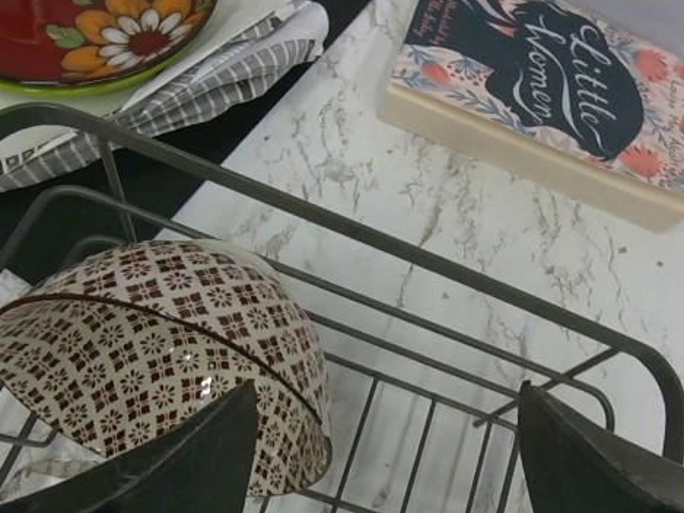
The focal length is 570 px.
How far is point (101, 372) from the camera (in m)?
0.222
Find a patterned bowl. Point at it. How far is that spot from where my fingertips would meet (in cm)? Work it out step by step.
Where the fingertips would meet: at (387, 402), depth ≈ 14.9 cm
Patterned bowl: at (120, 346), depth ≈ 22.6 cm
Ahead = object depth − fingertip depth = 22.6 − 14.9 = 7.7 cm
Right of the fingertips ≈ -10.7 cm
Down from the fingertips ≈ -1.1 cm
Straight-line distance = √(ahead² + right² + down²) = √(7.7² + (-10.7)² + (-1.1)²) = 13.2 cm
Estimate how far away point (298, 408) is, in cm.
22.4
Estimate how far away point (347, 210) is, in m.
0.318
